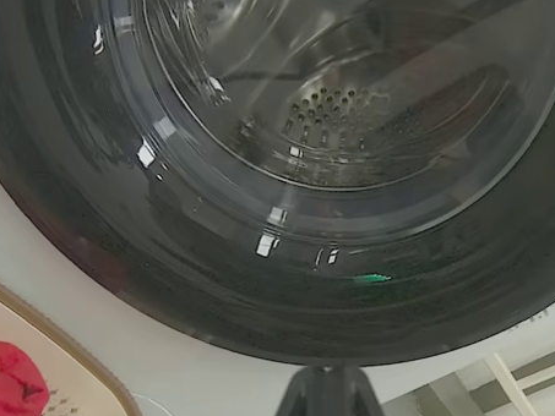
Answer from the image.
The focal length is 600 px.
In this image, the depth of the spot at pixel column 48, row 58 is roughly 420 mm.
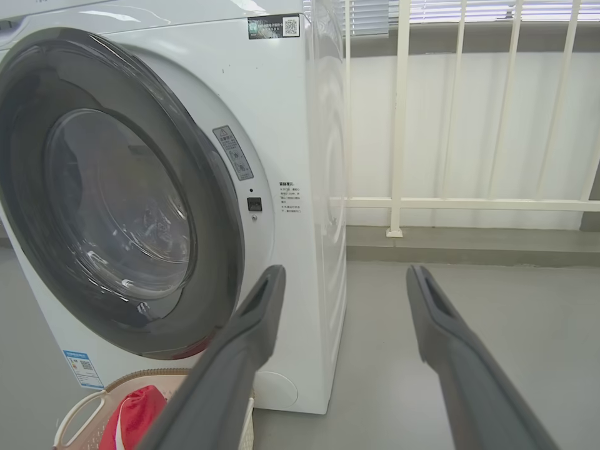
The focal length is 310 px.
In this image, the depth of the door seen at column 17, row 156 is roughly 538 mm.
